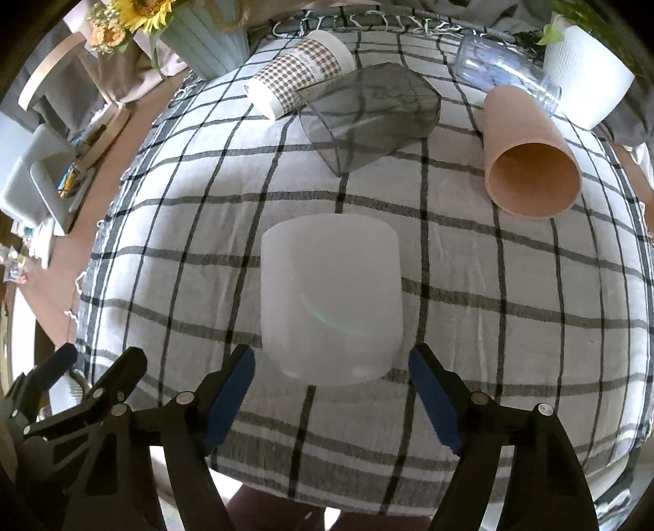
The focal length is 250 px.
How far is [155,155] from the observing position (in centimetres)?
23.3

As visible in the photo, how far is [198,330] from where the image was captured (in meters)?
0.161

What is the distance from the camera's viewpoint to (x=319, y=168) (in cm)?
18.3

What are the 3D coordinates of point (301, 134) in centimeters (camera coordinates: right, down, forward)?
(-2.6, -13.0, 19.7)

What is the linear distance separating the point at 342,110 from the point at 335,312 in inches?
4.83

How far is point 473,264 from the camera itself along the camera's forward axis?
14.6 cm

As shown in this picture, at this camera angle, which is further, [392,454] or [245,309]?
[245,309]

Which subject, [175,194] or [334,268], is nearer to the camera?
[334,268]

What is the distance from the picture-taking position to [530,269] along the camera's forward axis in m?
0.138

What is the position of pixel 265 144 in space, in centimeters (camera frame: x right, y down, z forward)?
(-5.9, -12.4, 20.0)

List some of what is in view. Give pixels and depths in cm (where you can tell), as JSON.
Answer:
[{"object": "clear cup", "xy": [498, 69]}, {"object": "checked tablecloth", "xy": [510, 294], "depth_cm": 13.6}, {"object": "smoky square cup", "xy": [368, 114], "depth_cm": 13.0}, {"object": "plain white cup", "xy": [331, 297], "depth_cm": 9.9}, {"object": "tan cup", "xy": [527, 163], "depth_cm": 14.6}, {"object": "houndstooth paper cup", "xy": [298, 77], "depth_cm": 16.8}]

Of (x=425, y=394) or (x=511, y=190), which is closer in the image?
(x=425, y=394)

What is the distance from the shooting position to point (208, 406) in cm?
6.8

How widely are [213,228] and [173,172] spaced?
0.360 feet

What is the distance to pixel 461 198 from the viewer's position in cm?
15.9

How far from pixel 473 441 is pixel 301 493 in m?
0.132

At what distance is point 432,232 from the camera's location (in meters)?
0.156

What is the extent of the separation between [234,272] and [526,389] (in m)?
0.218
